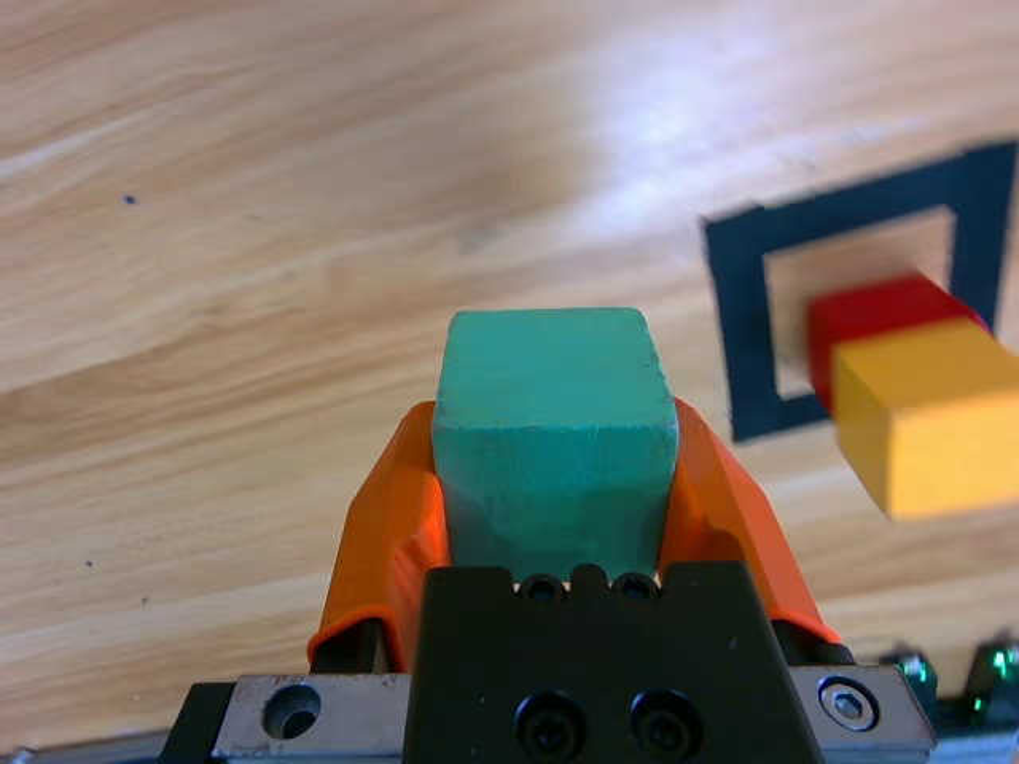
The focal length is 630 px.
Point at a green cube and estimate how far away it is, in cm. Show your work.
Location: (550, 416)
Opposite edges: (433, 447), (678, 439)
Size in the image = √((678 − 433)² + (447 − 439)²) = 245 px
True size ≈ 4.1 cm
Depth = focal length × true size ÷ size in the image = 630 × 4.1 ÷ 245 = 10.5 cm
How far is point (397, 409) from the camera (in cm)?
26.3
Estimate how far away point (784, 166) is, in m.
0.206
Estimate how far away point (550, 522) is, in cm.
11.5
